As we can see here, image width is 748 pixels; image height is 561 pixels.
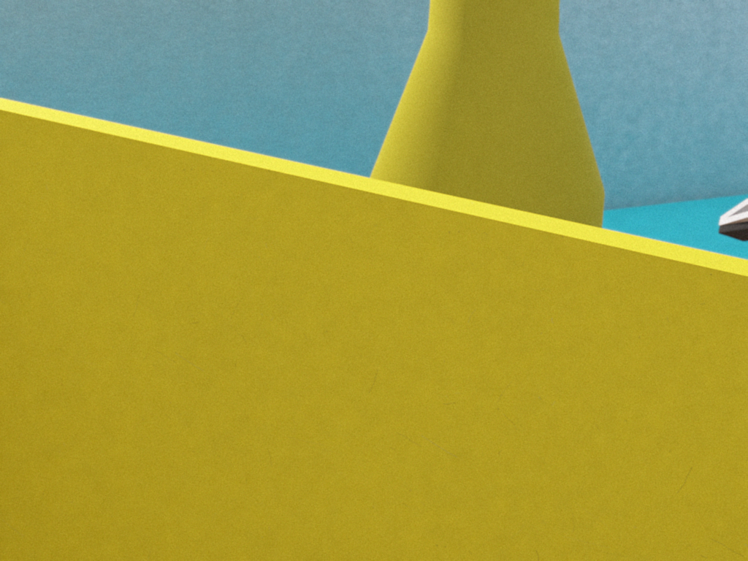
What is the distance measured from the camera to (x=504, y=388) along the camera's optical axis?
21.8 centimetres

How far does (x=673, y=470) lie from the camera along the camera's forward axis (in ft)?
0.67

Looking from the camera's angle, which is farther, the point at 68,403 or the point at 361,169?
the point at 361,169

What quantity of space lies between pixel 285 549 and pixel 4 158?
9.9 centimetres

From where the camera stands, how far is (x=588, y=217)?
326 millimetres

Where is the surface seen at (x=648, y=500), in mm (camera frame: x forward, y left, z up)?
(207, -42, -34)

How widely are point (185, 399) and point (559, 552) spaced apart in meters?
0.08

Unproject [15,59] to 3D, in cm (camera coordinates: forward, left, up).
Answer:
(240.0, 63.9, 39.4)

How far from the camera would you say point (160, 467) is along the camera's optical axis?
0.28 meters

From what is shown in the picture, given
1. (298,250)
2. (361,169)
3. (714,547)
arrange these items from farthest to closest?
(361,169), (298,250), (714,547)

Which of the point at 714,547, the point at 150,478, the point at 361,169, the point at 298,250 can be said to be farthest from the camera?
the point at 361,169

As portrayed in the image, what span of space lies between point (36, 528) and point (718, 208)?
286.1 cm

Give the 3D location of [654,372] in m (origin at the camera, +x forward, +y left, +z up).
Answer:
(0.201, -0.042, -0.014)

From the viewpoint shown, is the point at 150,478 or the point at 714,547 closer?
the point at 714,547

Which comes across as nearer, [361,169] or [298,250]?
[298,250]

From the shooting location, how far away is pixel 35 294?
28.3 cm

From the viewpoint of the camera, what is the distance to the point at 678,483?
0.668ft

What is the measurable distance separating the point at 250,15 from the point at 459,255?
2.39 meters

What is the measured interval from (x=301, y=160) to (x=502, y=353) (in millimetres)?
2480

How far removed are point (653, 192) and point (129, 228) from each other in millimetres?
2862

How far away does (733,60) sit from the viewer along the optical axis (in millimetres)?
3001

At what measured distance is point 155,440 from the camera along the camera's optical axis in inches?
10.76

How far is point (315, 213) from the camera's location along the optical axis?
0.23 m
